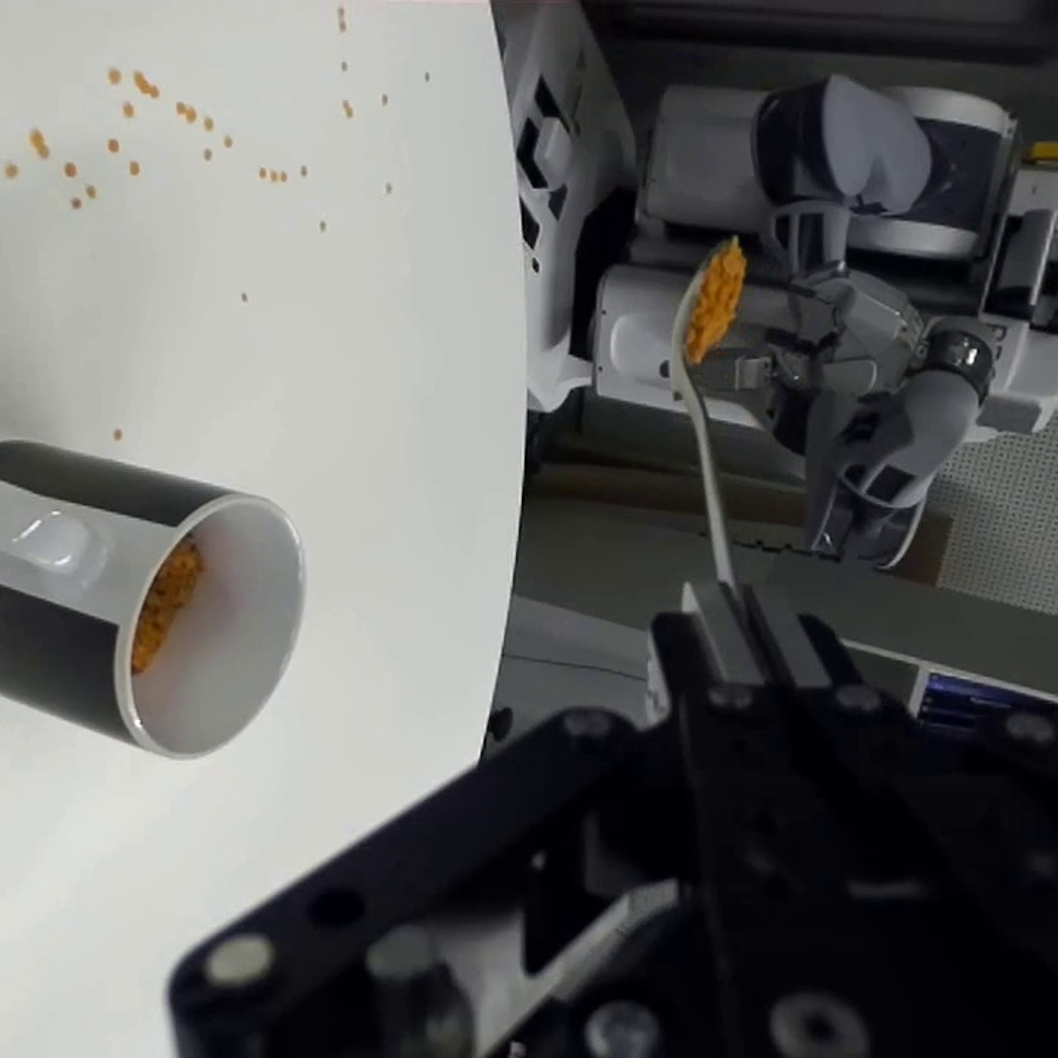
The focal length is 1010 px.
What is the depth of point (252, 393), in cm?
47.1
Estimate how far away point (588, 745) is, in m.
0.116
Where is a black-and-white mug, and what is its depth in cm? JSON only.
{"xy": [40, 526], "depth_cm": 27.1}
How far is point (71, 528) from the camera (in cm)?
27.6
